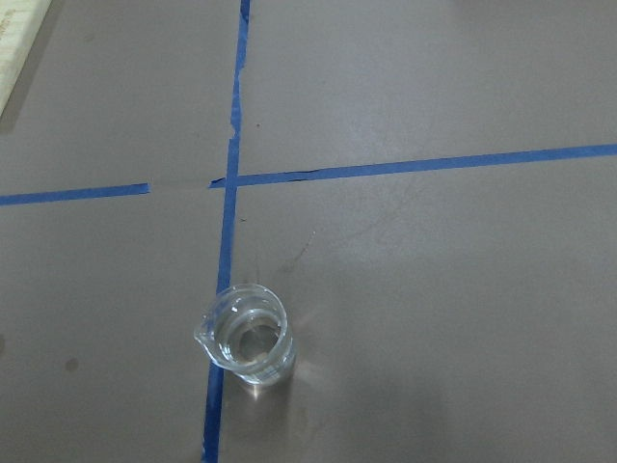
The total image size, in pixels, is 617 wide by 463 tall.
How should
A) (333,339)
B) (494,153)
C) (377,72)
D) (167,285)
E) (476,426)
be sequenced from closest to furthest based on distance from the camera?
(476,426) < (333,339) < (167,285) < (494,153) < (377,72)

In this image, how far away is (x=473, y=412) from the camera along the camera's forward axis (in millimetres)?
271

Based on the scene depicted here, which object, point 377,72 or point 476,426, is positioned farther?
point 377,72

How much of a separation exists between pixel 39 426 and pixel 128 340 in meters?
0.076

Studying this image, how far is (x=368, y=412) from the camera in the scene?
0.277 metres

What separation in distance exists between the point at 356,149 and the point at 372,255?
97 mm

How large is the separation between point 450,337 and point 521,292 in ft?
0.191

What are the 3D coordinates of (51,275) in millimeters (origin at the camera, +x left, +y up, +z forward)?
(200, -35, 346)

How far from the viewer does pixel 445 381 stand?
28.0 cm

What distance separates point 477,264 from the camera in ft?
1.029

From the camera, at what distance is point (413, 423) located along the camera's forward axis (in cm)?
27.1

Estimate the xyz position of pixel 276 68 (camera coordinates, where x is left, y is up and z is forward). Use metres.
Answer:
(0.032, 0.155, 0.426)

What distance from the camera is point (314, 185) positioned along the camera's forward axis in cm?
35.9

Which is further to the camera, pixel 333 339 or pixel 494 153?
pixel 494 153

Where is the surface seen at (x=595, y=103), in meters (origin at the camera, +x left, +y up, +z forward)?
(-0.236, 0.105, 0.368)

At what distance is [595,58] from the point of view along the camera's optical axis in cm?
39.0

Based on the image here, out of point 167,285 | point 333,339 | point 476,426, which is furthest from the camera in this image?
point 167,285

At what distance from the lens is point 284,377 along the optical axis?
29.2 centimetres

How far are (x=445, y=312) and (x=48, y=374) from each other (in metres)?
0.277

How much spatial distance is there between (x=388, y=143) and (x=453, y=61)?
0.110 m

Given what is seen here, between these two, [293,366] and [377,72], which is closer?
[293,366]

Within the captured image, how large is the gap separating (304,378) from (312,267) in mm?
78

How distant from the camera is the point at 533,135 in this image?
35.9 cm
